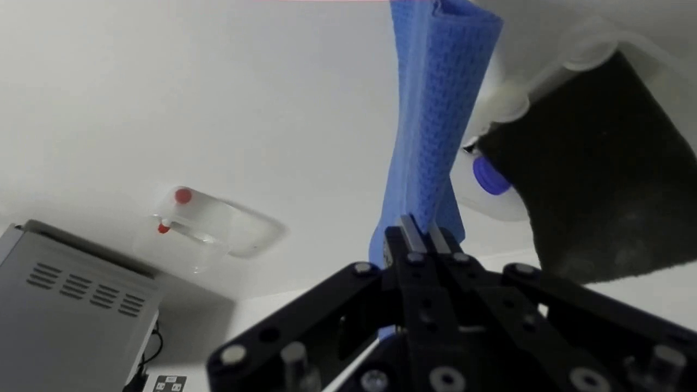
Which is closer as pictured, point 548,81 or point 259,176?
point 548,81

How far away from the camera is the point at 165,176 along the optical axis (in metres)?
0.464

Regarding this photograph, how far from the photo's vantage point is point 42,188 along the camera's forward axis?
20.85 inches

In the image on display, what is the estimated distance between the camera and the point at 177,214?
49.2 cm

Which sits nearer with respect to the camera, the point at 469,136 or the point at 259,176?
the point at 469,136

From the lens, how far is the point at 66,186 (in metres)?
0.514

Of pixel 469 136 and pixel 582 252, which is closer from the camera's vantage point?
pixel 582 252

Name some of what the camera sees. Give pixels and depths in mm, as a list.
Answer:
- blue paper (435,103): 147 mm

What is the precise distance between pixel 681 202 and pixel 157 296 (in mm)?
784

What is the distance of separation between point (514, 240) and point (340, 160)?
0.241 m

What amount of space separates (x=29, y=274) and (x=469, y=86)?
74.8 centimetres

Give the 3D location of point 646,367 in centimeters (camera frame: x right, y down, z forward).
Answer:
(7.3, 4.2, 9.8)

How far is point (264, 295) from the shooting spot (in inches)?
30.64

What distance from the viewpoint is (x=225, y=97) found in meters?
0.350

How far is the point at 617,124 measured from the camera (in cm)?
26.5

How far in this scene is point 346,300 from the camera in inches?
4.15

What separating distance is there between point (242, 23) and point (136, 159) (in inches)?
9.41

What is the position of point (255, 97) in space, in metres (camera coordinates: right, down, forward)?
(-0.082, -0.086, 0.346)
